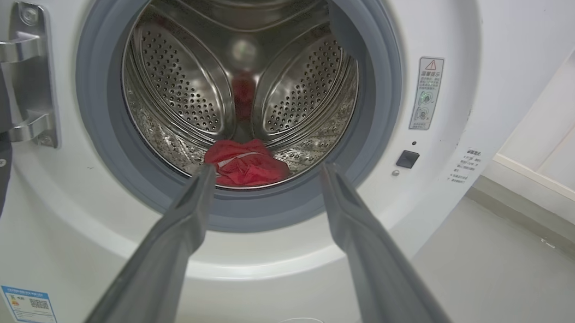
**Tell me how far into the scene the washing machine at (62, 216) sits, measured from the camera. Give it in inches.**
12.1

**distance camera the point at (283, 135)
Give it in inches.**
28.8

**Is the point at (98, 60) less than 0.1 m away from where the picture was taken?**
No

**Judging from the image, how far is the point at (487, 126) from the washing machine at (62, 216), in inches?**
20.0

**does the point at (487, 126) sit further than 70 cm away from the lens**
No

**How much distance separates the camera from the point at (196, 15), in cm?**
54.6

